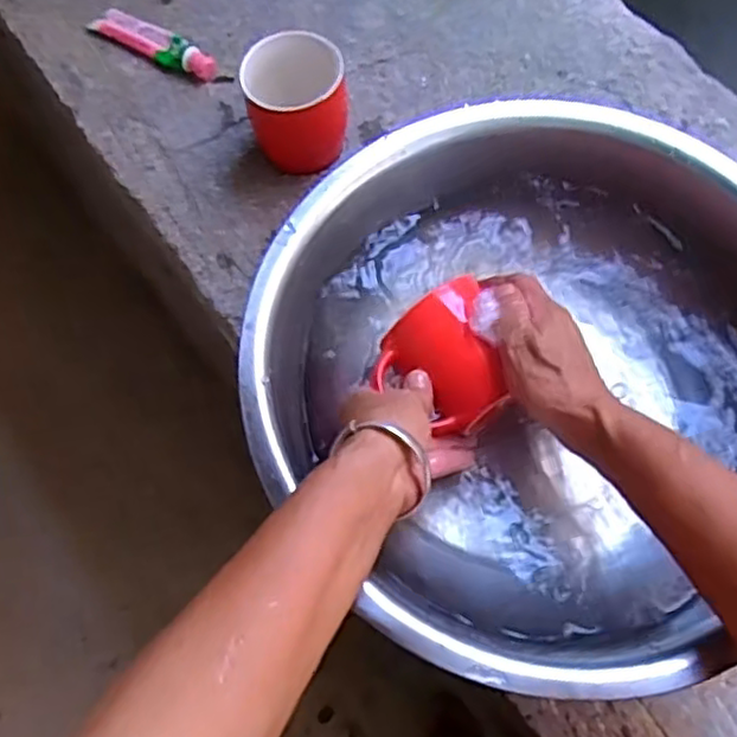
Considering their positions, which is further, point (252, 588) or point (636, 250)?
point (636, 250)

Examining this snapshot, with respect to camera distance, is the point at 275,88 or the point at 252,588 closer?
the point at 252,588

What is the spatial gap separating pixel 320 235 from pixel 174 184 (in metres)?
0.21

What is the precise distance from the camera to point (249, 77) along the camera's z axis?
56.1 centimetres

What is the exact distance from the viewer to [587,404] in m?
0.41

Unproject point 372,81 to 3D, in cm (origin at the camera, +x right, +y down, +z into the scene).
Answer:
(0.4, -25.5, 65.9)

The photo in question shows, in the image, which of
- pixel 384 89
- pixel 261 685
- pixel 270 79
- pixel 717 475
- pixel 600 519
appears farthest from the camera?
pixel 384 89

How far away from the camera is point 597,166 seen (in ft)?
1.71

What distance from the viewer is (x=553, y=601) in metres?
0.44

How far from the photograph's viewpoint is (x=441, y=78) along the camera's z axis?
2.157 feet

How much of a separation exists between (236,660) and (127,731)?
0.152 ft

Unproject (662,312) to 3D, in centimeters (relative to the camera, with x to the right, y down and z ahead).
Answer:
(20.1, -3.8, 50.7)

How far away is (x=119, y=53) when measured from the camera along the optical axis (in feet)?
2.23

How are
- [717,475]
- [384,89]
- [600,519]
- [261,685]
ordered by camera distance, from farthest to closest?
[384,89]
[600,519]
[717,475]
[261,685]

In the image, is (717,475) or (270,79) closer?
(717,475)

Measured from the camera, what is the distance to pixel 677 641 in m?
0.40

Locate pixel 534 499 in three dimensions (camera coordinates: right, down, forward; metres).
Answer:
(0.110, 0.087, 0.493)

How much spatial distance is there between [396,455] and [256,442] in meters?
0.08

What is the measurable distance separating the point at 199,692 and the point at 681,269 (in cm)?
40.3

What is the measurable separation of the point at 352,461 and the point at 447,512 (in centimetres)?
14.5

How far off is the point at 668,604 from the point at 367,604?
17.7 centimetres

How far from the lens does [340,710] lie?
1138 mm

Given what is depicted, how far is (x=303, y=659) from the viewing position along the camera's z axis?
32.9 centimetres
